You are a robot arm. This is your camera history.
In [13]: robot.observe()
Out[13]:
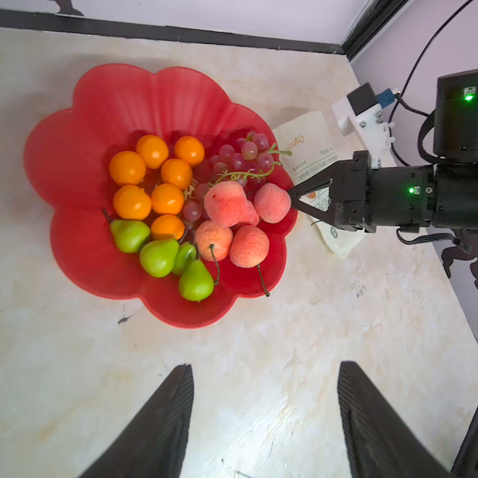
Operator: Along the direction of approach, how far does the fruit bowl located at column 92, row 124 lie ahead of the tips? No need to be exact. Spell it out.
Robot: Two hundred millimetres.
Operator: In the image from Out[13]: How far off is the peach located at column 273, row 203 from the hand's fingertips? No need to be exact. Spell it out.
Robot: Two hundred sixteen millimetres.
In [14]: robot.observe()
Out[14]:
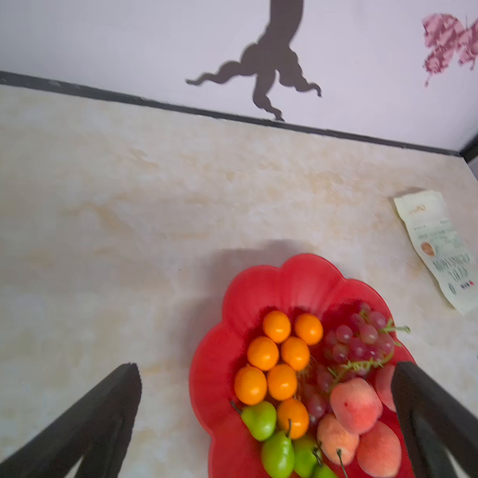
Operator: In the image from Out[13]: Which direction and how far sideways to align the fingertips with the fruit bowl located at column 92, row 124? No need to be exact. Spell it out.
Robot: Left one hundred fifty-four millimetres.
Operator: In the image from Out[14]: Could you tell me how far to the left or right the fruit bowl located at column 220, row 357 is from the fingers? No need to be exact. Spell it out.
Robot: Left forty-one millimetres.
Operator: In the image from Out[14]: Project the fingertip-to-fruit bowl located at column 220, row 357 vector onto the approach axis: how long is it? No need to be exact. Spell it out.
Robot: One hundred twenty-four millimetres.
